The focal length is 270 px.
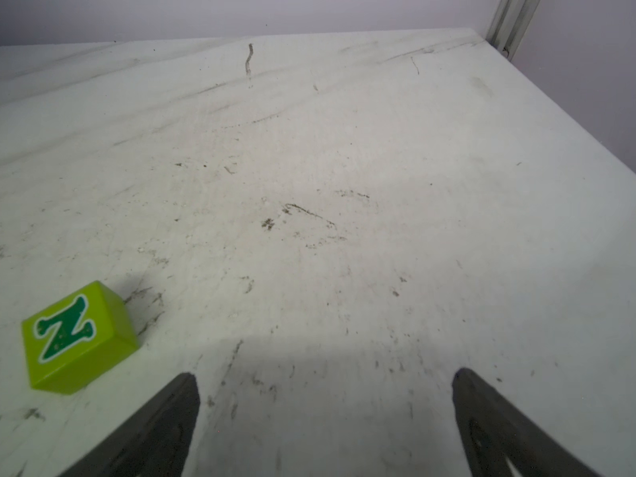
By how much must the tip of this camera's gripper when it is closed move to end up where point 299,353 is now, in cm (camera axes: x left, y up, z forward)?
(1.0, 0.1, 2.4)

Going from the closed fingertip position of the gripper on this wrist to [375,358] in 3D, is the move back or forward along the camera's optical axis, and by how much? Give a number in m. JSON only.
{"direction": "forward", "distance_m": 0.023}

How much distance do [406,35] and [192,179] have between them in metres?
0.31

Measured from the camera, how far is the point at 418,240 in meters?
0.15

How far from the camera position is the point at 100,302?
112 millimetres

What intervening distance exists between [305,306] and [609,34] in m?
0.38

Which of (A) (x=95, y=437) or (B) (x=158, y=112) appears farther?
(B) (x=158, y=112)

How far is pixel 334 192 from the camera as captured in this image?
0.17 m

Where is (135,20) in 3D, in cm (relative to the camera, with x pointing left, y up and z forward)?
(21.7, 24.2, 31.6)

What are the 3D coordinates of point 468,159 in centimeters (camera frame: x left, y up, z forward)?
(-11.0, 5.4, 19.3)

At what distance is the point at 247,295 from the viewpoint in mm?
136

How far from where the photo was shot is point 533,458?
0.198 ft

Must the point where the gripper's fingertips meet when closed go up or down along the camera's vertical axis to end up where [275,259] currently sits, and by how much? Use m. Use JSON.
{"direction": "up", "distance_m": 0.038}

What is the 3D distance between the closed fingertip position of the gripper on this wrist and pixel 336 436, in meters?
0.02

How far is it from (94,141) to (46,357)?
16.7cm

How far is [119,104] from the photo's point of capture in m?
0.23

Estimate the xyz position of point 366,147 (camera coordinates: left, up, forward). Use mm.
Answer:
(-37, 64, 201)

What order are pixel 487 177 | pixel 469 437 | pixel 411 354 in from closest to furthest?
pixel 469 437
pixel 411 354
pixel 487 177

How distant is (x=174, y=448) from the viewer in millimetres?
85

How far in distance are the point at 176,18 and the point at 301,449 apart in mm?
418

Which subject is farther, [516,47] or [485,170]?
[516,47]

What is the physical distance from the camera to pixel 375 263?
0.15 meters

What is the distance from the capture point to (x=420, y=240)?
15.4 centimetres

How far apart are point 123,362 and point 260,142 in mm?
152

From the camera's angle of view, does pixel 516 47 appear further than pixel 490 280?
Yes

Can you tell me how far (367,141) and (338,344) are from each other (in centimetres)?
14.5

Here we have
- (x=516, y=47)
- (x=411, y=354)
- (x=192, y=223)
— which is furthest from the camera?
(x=516, y=47)
